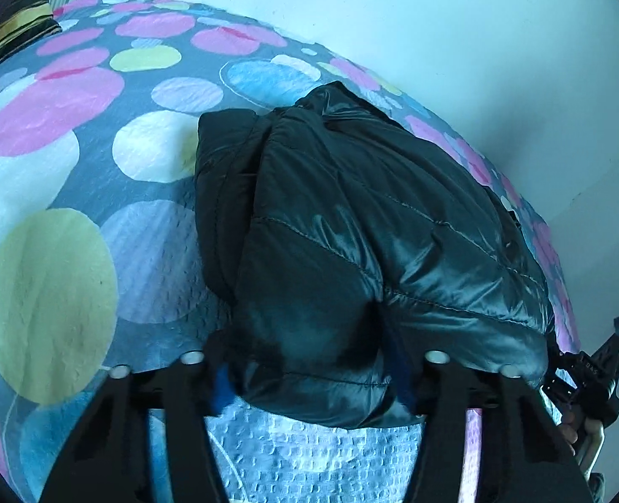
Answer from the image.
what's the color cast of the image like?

cool and bluish

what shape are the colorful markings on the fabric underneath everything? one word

circles

Compute the depth of the spot at x=371, y=264 in camera coordinates. I need it in m. Number only.

0.124

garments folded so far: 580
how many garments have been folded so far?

580 garments have been folded so far.

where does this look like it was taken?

it looks like it's on a bed next to a pale wall.

Compute the depth of the white wall near x=484, y=55 in camera coordinates. I need it in m. Number only.

0.412

